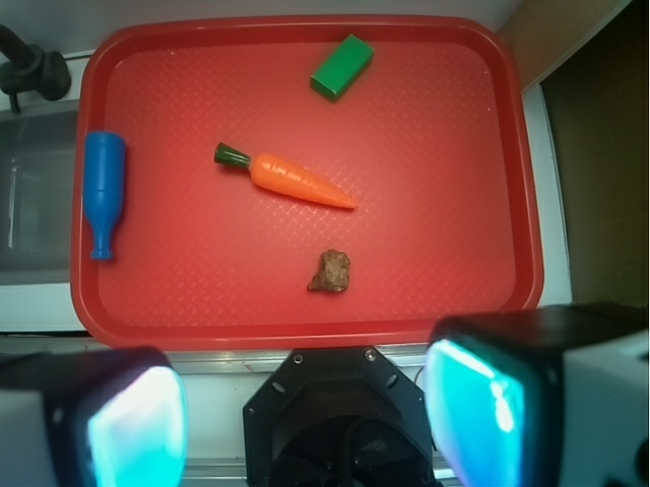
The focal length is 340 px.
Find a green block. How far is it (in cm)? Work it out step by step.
Location: (341, 68)
Opposite edges: (329, 56), (354, 78)
Span in pixels = √((354 − 329)² + (78 − 56)²) = 33 px
Physical span ≈ 3.1 cm
Depth = focal length × physical span ÷ span in pixels = 340 × 3.1 ÷ 33 = 31.9 cm
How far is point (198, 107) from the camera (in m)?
0.311
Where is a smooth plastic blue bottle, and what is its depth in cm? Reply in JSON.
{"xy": [103, 191], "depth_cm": 28.0}
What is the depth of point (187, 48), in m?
0.315
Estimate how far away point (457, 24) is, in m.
0.313
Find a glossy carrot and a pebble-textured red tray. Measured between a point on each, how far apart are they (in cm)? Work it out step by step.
Glossy carrot: at (288, 178), depth ≈ 29.1 cm
Pebble-textured red tray: at (426, 254), depth ≈ 30.5 cm
Offset across the image ≈ 14.1 cm
Depth offset = 30.5 − 29.1 = 1.4 cm
Total distance = √(offset across the image² + depth offset²) = √(14.1² + 1.4²) = 14.2 cm
